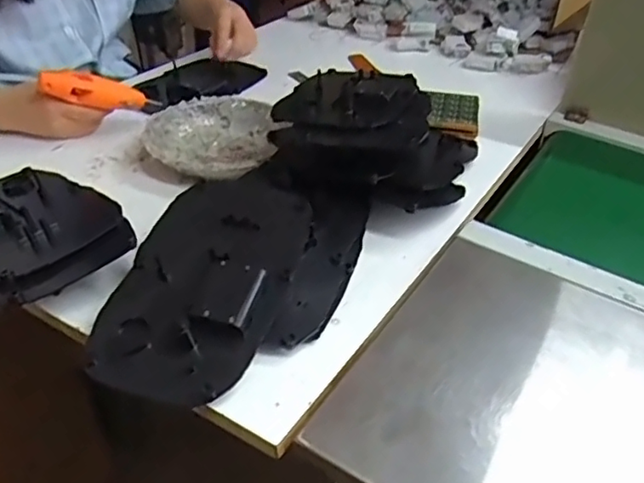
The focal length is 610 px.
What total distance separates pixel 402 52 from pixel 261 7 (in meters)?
1.161

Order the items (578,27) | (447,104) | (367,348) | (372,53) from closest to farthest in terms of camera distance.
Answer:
1. (367,348)
2. (447,104)
3. (578,27)
4. (372,53)

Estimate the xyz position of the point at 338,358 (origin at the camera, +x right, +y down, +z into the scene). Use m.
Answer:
(0.014, 0.099, 0.512)

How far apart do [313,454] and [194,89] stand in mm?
630

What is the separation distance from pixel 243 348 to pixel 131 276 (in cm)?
12.7

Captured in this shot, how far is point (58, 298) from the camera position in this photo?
569 millimetres

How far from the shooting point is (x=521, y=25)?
1117mm

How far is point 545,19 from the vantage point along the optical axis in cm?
106.0

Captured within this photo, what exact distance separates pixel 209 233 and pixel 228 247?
0.027 m

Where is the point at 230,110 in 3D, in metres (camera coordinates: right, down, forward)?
(-0.124, -0.179, 0.832)

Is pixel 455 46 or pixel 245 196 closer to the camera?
pixel 245 196

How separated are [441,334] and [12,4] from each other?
746 millimetres

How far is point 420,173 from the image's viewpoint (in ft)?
2.197

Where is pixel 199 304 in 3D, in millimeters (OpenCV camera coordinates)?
(-100, 51, 501)

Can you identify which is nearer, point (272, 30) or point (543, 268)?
point (543, 268)

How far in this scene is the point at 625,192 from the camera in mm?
740

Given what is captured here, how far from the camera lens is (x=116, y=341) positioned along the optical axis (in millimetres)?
493

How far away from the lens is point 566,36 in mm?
1061

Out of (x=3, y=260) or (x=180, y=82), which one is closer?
(x=3, y=260)

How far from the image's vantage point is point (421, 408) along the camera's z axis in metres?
0.473

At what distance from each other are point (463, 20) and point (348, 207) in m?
0.660

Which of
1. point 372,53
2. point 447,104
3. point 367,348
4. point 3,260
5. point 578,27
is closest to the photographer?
point 367,348

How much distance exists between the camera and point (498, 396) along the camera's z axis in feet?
1.589
